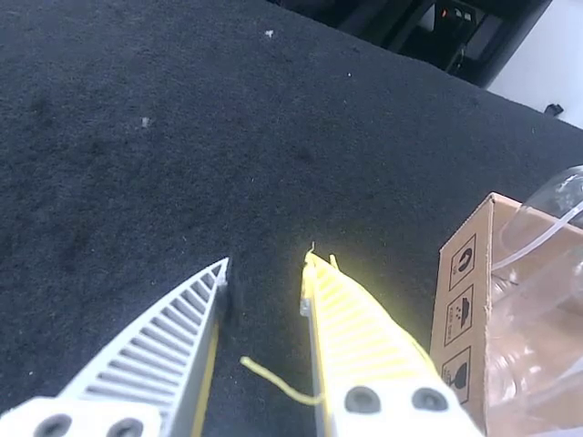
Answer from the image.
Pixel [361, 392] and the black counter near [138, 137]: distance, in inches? 8.6
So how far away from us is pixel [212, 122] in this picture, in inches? 10.9
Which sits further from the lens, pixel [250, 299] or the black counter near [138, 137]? black counter near [138, 137]
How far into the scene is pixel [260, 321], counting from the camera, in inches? 7.7
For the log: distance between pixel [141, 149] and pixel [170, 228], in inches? 2.4
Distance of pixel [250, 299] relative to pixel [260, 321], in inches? 0.5
